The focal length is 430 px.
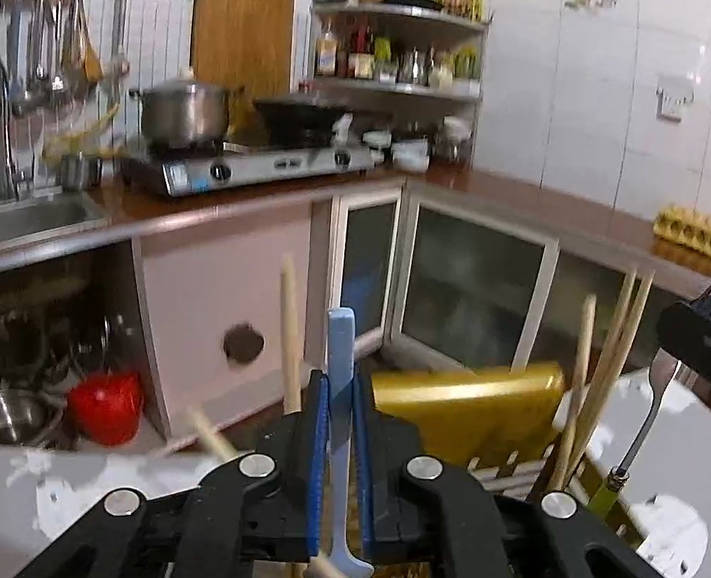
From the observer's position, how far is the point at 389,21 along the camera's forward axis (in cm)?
156.3

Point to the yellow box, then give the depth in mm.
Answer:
[467,402], 175 mm

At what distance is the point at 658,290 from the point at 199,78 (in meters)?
1.570

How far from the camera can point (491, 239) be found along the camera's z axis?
4.218ft

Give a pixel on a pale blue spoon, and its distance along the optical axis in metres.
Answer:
(341, 363), 0.121 metres

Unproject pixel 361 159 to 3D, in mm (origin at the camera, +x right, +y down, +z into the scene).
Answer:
(21, -412, 1343)

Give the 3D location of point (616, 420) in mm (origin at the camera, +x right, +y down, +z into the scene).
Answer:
(276, 139, 382)

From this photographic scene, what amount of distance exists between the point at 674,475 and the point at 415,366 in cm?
131.2

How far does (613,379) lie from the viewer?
0.177m

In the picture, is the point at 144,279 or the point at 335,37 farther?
the point at 335,37

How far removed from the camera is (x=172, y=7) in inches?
44.32

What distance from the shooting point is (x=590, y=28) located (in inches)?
50.70

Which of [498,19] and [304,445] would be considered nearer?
[304,445]

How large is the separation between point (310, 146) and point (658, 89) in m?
1.308

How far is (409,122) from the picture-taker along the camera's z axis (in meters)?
1.912

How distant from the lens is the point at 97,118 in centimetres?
109.0

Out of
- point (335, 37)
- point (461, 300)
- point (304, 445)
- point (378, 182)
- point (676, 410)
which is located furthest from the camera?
point (335, 37)

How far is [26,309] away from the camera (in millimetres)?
735

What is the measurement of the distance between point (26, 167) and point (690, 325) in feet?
4.560
